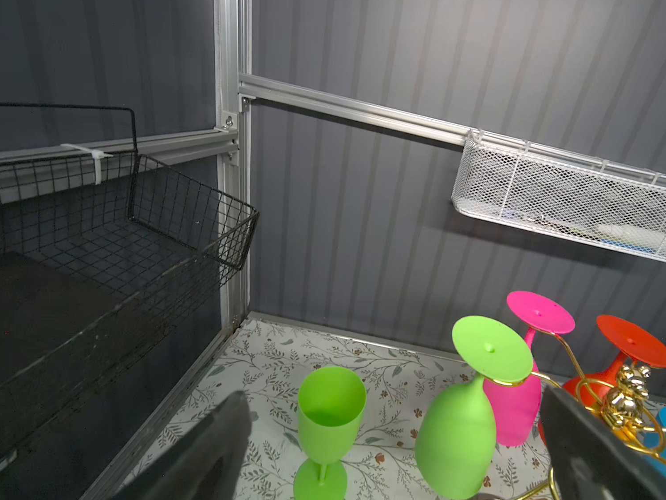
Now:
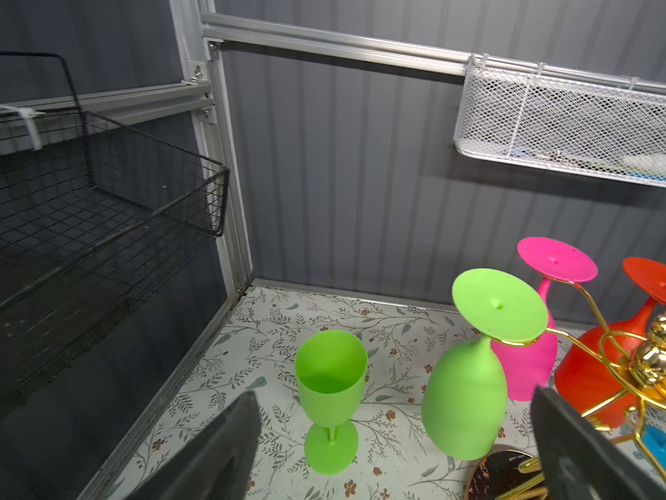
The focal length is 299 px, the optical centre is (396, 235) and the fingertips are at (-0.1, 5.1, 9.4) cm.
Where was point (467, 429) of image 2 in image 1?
[459, 467]
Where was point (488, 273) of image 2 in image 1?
[482, 320]
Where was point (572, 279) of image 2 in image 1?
[553, 331]
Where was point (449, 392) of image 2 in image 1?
[444, 429]
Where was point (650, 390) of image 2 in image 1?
[617, 431]
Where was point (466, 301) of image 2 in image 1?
[463, 343]
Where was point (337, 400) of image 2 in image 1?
[336, 434]
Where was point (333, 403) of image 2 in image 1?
[332, 437]
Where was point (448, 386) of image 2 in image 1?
[443, 424]
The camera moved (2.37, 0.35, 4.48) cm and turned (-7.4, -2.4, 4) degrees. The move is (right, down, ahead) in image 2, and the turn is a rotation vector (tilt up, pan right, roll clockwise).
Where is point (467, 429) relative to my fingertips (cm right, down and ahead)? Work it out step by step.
Same point in image 1: (459, 467)
Lens distortion: small, but non-square pixels can throw off triangulation
Estimated depth ≈ 27.9 cm
Right of the camera ≈ 6.7 cm
Down from the camera ≈ 16.9 cm
From the fingertips = (right, down, depth) - fingertips = (6.7, 16.9, 27.9) - (-0.1, 5.1, 9.4) = (6.8, 11.8, 18.5) cm
Between the fingers? no
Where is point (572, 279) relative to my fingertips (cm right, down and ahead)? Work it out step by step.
Same point in image 1: (553, 331)
Lens distortion: small
Without the rotation = (553, 331) rotated by (7.4, 2.4, -4) degrees = (569, 280)
Shift in x = 569 - 572 = -3 px, too small to triangulate
Estimated depth ≈ 27.8 cm
Right of the camera ≈ 16.4 cm
Down from the camera ≈ 3.8 cm
From the fingertips = (right, down, depth) - fingertips = (16.4, 3.8, 27.8) - (-0.1, 5.1, 9.4) = (16.5, -1.3, 18.4) cm
Between the fingers? no
